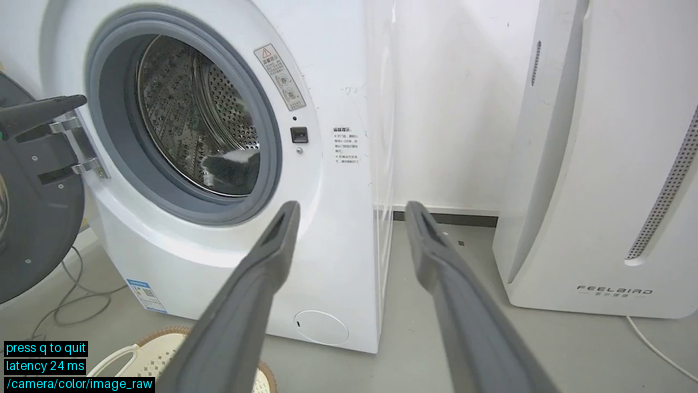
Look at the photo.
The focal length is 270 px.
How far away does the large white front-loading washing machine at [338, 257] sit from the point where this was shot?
42.9 centimetres, roughly.
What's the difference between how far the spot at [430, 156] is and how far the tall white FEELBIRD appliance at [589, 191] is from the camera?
40.6 centimetres farther.
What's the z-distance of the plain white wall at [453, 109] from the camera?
76.4 centimetres.
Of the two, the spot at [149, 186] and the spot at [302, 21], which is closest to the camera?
Closer: the spot at [302, 21]
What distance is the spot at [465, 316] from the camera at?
It's roughly 6.6 centimetres from the lens.
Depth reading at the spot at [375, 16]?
Maybe 33.3 centimetres.
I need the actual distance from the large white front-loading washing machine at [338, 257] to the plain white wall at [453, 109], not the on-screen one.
Around 57.4 centimetres.
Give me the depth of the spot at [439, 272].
Estimated at 8.0 centimetres.
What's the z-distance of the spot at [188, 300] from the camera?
60.5 centimetres or so.
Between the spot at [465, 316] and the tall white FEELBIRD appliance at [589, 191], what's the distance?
approx 53.6 centimetres
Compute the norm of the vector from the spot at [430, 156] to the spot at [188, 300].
Straight line: 76.0 centimetres.
